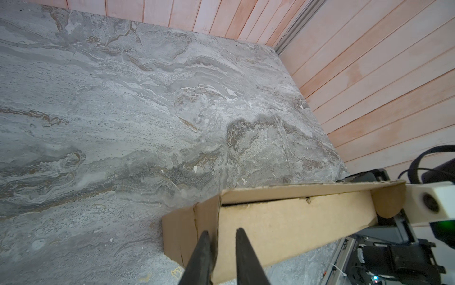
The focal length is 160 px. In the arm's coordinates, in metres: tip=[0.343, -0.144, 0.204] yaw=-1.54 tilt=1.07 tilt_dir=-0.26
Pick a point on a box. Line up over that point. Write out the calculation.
Box: pixel (291, 219)
Going straight down, the gripper lands at: (186, 242)
Offset right in the image ≈ 0.089 m
Offset up in the image ≈ 0.017 m
Image right, in the arm's axes = (cos(yaw), sin(yaw)) = (cos(-1.54), sin(-1.54)) = (0.031, -1.000)
Image up, in the arm's axes = (-sin(yaw), cos(yaw)) = (1.000, 0.031)
Move = offset right × image right + offset up × image up = 0.089 × (0.031, -1.000) + 0.017 × (1.000, 0.031) = (0.020, -0.088) m
New position = tip + move = (0.343, -0.144) + (0.020, -0.088) = (0.363, -0.232) m
Length of the move = √(0.020² + (-0.088)²) = 0.090 m
Lined up to begin with (within 0.02 m)? 0.090 ≥ 0.02, so no
